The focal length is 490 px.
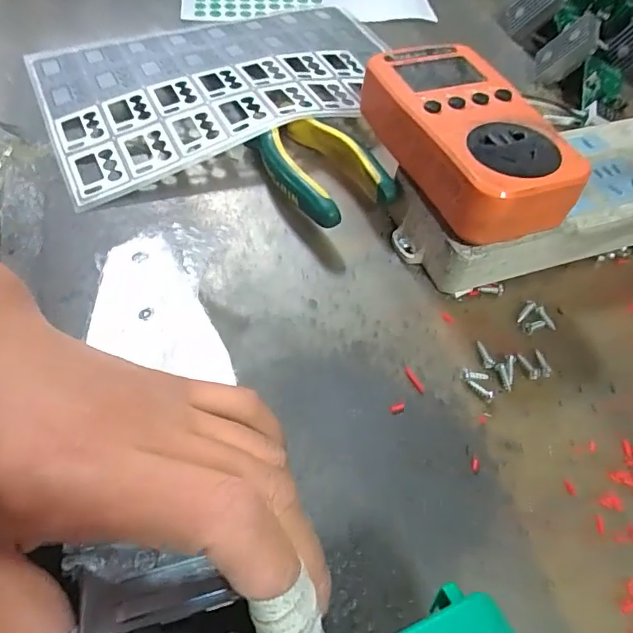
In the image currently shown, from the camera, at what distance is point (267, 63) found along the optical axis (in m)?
0.344

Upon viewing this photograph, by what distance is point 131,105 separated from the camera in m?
0.319

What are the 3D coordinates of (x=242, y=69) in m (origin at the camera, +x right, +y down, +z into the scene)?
(-0.051, -0.170, 0.337)

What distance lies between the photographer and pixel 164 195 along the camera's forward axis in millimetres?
288

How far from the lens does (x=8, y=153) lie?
29.9 centimetres

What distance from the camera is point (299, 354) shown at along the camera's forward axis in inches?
9.24

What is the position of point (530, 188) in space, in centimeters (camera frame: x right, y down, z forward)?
(9.1, -5.4, 21.2)

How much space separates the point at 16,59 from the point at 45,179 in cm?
14.2

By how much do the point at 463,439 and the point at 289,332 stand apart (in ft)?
0.307

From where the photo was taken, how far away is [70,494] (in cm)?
11.4

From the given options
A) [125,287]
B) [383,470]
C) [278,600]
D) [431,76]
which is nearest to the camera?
[278,600]

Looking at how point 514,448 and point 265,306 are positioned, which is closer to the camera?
point 514,448

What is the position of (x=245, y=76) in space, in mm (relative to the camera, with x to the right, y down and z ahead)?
(-48, -164, 333)

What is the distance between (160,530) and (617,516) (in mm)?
189

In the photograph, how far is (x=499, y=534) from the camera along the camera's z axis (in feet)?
0.647

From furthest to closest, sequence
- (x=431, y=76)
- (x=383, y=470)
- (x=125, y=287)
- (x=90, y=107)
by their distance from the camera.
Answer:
(x=90, y=107), (x=431, y=76), (x=125, y=287), (x=383, y=470)

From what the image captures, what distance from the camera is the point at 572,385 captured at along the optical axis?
23.9cm

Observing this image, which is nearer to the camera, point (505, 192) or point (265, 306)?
point (505, 192)

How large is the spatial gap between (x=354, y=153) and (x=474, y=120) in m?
0.071

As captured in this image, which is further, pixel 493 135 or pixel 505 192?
pixel 493 135

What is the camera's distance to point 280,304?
24.8 cm

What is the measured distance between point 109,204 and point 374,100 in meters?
0.162

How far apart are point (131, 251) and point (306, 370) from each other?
4.08 inches
